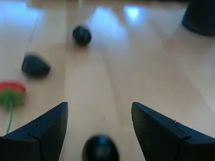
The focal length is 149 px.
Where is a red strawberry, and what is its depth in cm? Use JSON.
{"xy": [7, 92], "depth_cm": 12.1}
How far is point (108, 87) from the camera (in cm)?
15.6
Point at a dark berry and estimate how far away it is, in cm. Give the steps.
Pixel: (99, 149)
Endpoints: (83, 149), (117, 149)
Span in pixels = 117 − 83 = 34 px
Actual span ≈ 2.3 cm
Depth = focal length × actual span / span in pixels = 149 × 2.3 / 34 = 10.1 cm
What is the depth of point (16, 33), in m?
0.212
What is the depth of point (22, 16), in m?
0.248
